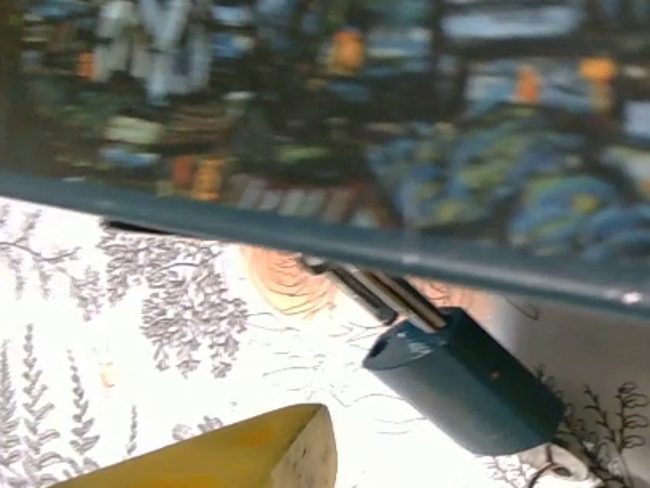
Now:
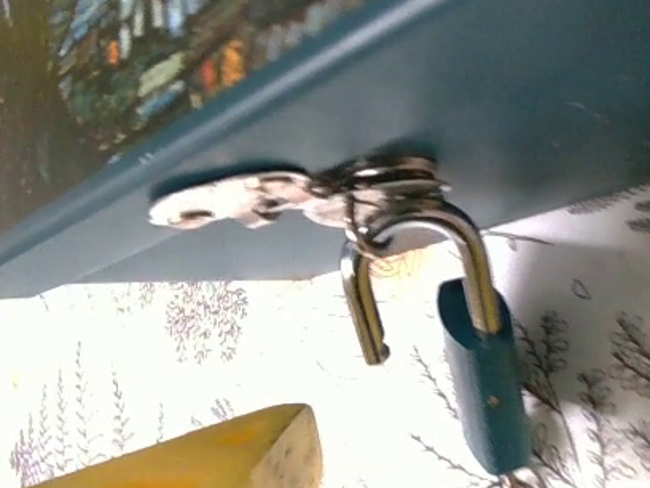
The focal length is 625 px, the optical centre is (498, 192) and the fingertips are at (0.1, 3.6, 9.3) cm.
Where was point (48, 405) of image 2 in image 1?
out of view
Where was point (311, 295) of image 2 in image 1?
[330, 321]
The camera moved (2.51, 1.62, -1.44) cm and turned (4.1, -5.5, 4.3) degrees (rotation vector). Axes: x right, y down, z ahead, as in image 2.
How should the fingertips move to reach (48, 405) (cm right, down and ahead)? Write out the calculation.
In image 1: out of view, so can't triangulate
Estimated depth ≈ 25.7 cm
Right of the camera ≈ -18.8 cm
Down from the camera ≈ 8.9 cm
Offset = (right, down, depth) - fingertips = (-18.8, 8.9, 25.7) - (0.1, 3.6, 9.3) = (-18.9, 5.3, 16.4) cm
Is that point where the fingertips would close? no
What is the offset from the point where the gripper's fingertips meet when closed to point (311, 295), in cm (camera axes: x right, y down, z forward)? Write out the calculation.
In image 1: (330, 321)
Lens distortion: small
With the camera's turn undone = (330, 321) rotated by (-4.1, 5.5, -4.3) degrees = (402, 375)
Disparity in x = 402 - 311 = 91 px
Pixels from centre = 402 - 498 = -96 px
Depth = (focal length · move right - pixels from centre · move ahead) / disparity = (625 · 2.51 - (-96) · (-1.44)) / 91 = (1568.75 - 138.24) / 91 = 1430.51 / 91 = 15.7 cm
Right of the camera = (x - centre x) · depth / focal length = (311 - 498) · 15.7 / 625 = -4.7 cm
Down from the camera = (y - centre y) · depth / focal length = (295 - 192) · 15.7 / 625 = 2.6 cm
Offset = (right, down, depth) - fingertips = (-4.7, 2.6, 15.7) - (0.1, 3.6, 9.3) = (-4.8, -1.0, 6.4) cm
Is that point where the fingertips would close? no
